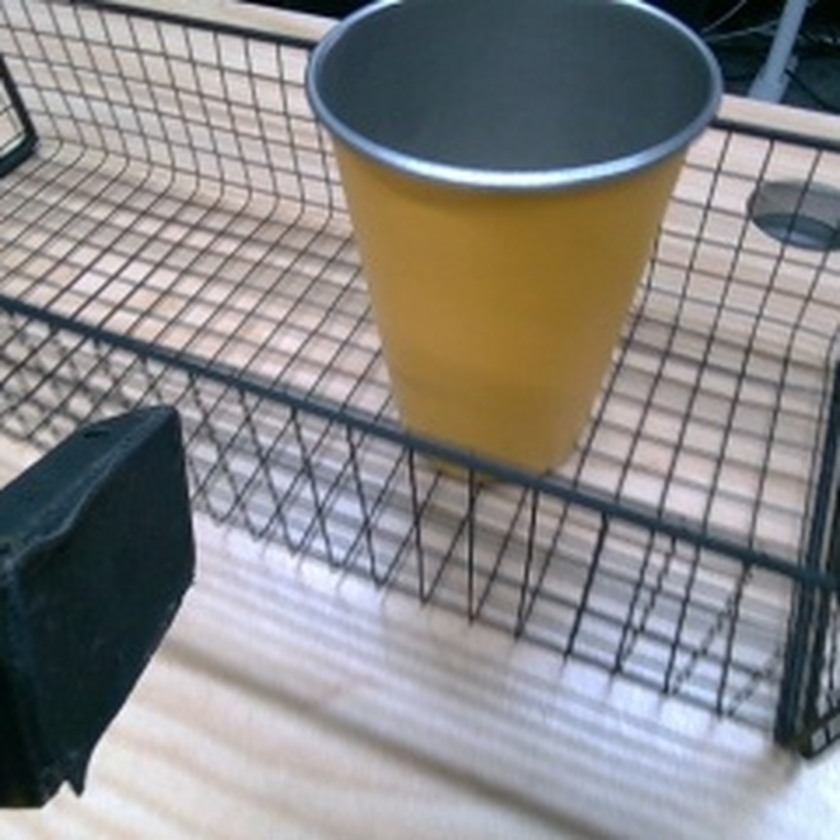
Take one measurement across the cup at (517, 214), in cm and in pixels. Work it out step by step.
Actual size ≈ 7.2 cm
Opposite edges: (335, 138), (645, 267)
Size in the image = √((645 - 335)² + (267 - 138)²) = 336 px
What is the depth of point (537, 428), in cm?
20.3
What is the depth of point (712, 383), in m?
0.253
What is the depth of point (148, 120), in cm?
36.7
